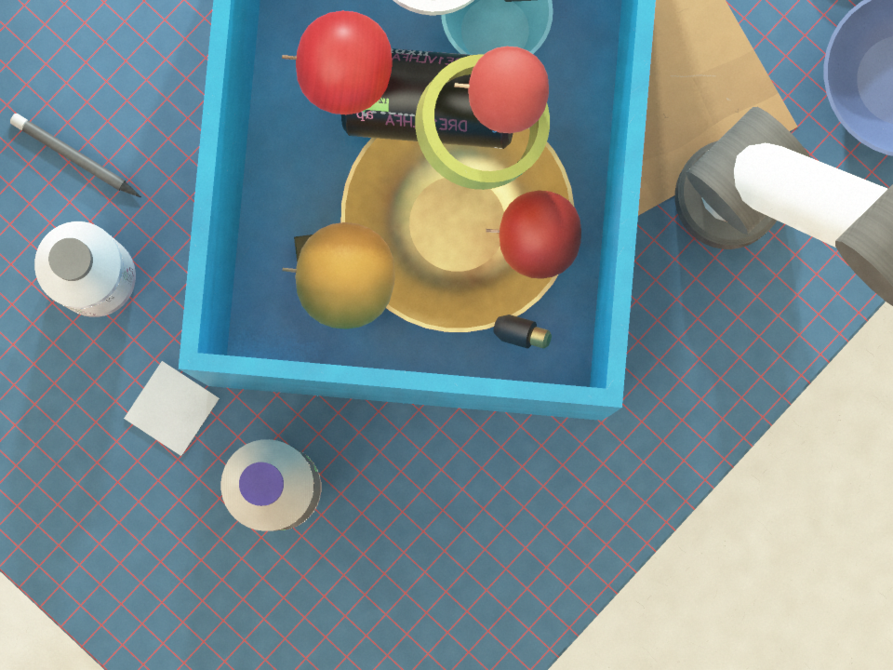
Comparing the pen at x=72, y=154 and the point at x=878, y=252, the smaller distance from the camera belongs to the point at x=878, y=252.
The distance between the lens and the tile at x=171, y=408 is 6.4 feet.
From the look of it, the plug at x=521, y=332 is 6.1 feet from the camera.
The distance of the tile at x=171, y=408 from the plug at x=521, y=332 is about 0.9 feet.
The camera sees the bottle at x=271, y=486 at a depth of 5.7 feet.
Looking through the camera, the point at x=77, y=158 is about 6.4 feet away.
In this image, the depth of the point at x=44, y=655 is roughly 8.5 feet.
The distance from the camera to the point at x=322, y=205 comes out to 6.4 feet.
